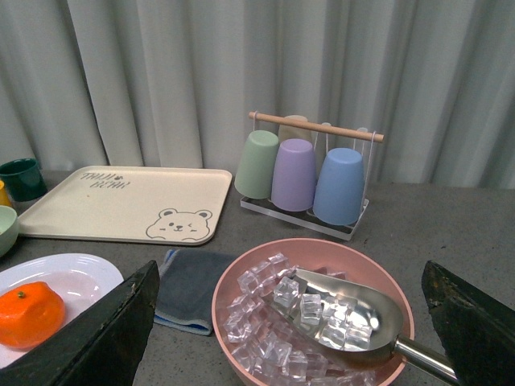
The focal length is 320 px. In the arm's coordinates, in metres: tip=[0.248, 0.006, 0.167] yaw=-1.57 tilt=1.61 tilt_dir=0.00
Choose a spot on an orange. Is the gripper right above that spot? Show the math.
Orange: at (33, 313)
Spot straight below the gripper: below the image
Gap right in the image ≈ -0.277 m
Gap up in the image ≈ 0.185 m
Image right, in the arm's axes = (cos(yaw), sin(yaw)) = (cos(-1.57), sin(-1.57)) = (0.001, -1.000)
Image up, in the arm's axes = (-sin(yaw), cos(yaw)) = (1.000, 0.001)
Move = gap right × image right + gap up × image up = -0.277 × (0.001, -1.000) + 0.185 × (1.000, 0.001) = (0.185, 0.277) m
Target = tip + move = (0.248, 0.006) + (0.185, 0.277) = (0.433, 0.283) m
Distance to move = √(0.185² + 0.277²) = 0.333 m
Lined up (within 0.02 m)? 0.333 ≥ 0.02, so no
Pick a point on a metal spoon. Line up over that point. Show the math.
Metal spoon: at (376, 309)
Spot straight below the gripper: below the image
Gap right in the image ≈ 0.103 m
Gap up in the image ≈ 0.150 m
Image right, in the arm's axes = (cos(yaw), sin(yaw)) = (cos(-1.57), sin(-1.57)) = (0.001, -1.000)
Image up, in the arm's axes = (-sin(yaw), cos(yaw)) = (1.000, 0.001)
Move = gap right × image right + gap up × image up = 0.103 × (0.001, -1.000) + 0.150 × (1.000, 0.001) = (0.150, -0.103) m
Target = tip + move = (0.248, 0.006) + (0.150, -0.103) = (0.398, -0.097) m
Distance to move = √(0.150² + (-0.103)²) = 0.182 m
Lined up already (within 0.02 m)? 0.182 ≥ 0.02, so no
